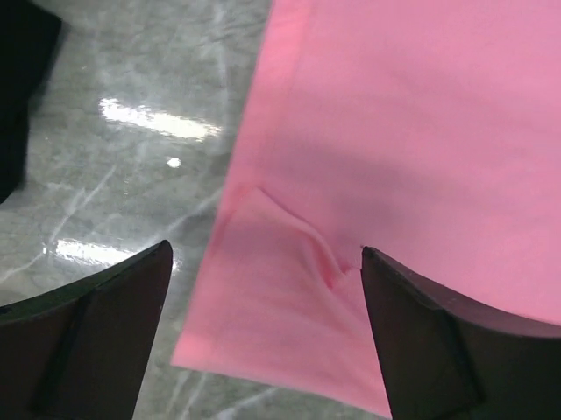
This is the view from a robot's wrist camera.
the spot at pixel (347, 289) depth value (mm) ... 234
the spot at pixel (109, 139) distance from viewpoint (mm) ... 196
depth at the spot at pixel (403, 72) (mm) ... 214
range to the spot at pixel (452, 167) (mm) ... 230
